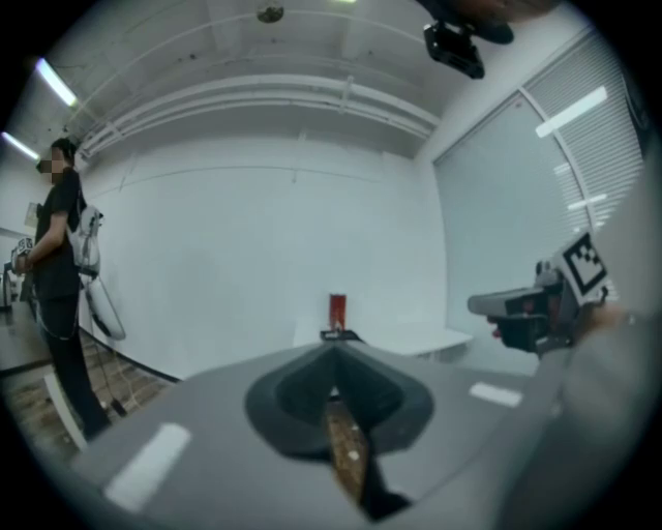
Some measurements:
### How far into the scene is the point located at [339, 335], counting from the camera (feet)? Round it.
approx. 3 ft

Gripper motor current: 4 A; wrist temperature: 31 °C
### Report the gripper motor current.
4 A

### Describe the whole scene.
A fisheye view looks over a grey surface toward a white-walled room, with a dark gripper in the foreground and a small red object standing beyond it. On the left, a person in dark clothes stands wearing a pack on their back, and on the right is a handheld device with a black-and-white square marker. Pipes run near the ceiling, and there is a glass partition with blinds on the right.

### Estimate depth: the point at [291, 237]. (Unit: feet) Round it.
approx. 4 ft

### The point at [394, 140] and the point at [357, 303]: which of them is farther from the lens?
the point at [394, 140]

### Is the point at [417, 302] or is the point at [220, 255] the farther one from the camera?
the point at [417, 302]

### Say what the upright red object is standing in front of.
A plain white wall

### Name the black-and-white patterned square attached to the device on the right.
A fiducial marker

